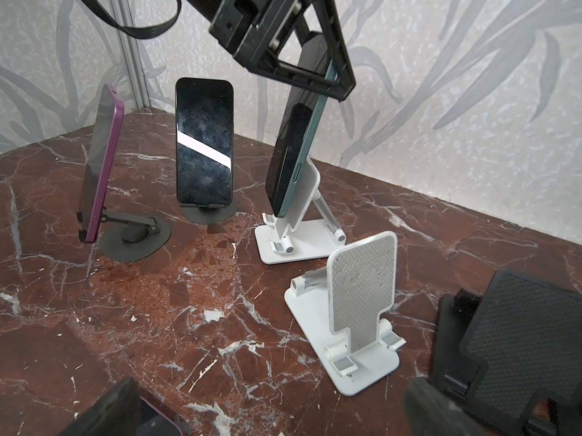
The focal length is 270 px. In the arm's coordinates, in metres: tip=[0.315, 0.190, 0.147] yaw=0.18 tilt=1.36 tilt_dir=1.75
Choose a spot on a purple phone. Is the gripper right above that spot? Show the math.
Purple phone: at (100, 164)
Spot straight below the gripper: below the image
Error right in the image ≈ -0.167 m
Error up in the image ≈ 0.199 m
Image right, in the arm's axes = (cos(yaw), sin(yaw)) = (cos(0.18), sin(0.18)) = (0.984, 0.179)
Image up, in the arm's axes = (-sin(yaw), cos(yaw)) = (-0.179, 0.984)
Move = error right · image right + error up · image up = -0.167 · (0.984, 0.179) + 0.199 · (-0.179, 0.984) = (-0.200, 0.166) m
Goal = tip + move = (0.315, 0.190) + (-0.200, 0.166) = (0.115, 0.356) m
Length of the move = √((-0.200)² + 0.166²) = 0.260 m
Lined up (within 0.02 m)? 0.260 ≥ 0.02, so no
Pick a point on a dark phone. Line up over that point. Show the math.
Dark phone: at (204, 143)
Spot straight below the gripper: below the image
Error right in the image ≈ -0.087 m
Error up in the image ≈ 0.289 m
Image right, in the arm's axes = (cos(yaw), sin(yaw)) = (cos(0.18), sin(0.18)) = (0.984, 0.179)
Image up, in the arm's axes = (-sin(yaw), cos(yaw)) = (-0.179, 0.984)
Move = error right · image right + error up · image up = -0.087 · (0.984, 0.179) + 0.289 · (-0.179, 0.984) = (-0.137, 0.269) m
Goal = tip + move = (0.315, 0.190) + (-0.137, 0.269) = (0.178, 0.459) m
Length of the move = √((-0.137)² + 0.269²) = 0.302 m
Lined up to begin with (within 0.02 m)? 0.302 ≥ 0.02, so no
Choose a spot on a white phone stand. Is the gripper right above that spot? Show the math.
White phone stand: at (299, 245)
Spot straight below the gripper: below the image
Error right in the image ≈ 0.038 m
Error up in the image ≈ 0.217 m
Image right, in the arm's axes = (cos(yaw), sin(yaw)) = (cos(0.18), sin(0.18)) = (0.984, 0.179)
Image up, in the arm's axes = (-sin(yaw), cos(yaw)) = (-0.179, 0.984)
Move = error right · image right + error up · image up = 0.038 · (0.984, 0.179) + 0.217 · (-0.179, 0.984) = (-0.001, 0.220) m
Goal = tip + move = (0.315, 0.190) + (-0.001, 0.220) = (0.314, 0.410) m
Length of the move = √((-0.001)² + 0.220²) = 0.220 m
Lined up (within 0.02 m)? 0.220 ≥ 0.02, so no
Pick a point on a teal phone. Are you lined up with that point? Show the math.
Teal phone: at (295, 151)
Spot straight below the gripper: below the image
Error right in the image ≈ 0.020 m
Error up in the image ≈ 0.188 m
Image right, in the arm's axes = (cos(yaw), sin(yaw)) = (cos(0.18), sin(0.18)) = (0.984, 0.179)
Image up, in the arm's axes = (-sin(yaw), cos(yaw)) = (-0.179, 0.984)
Move = error right · image right + error up · image up = 0.020 · (0.984, 0.179) + 0.188 · (-0.179, 0.984) = (-0.014, 0.189) m
Goal = tip + move = (0.315, 0.190) + (-0.014, 0.189) = (0.301, 0.379) m
Length of the move = √((-0.014)² + 0.189²) = 0.190 m
Lined up (within 0.02 m)? 0.190 ≥ 0.02, so no
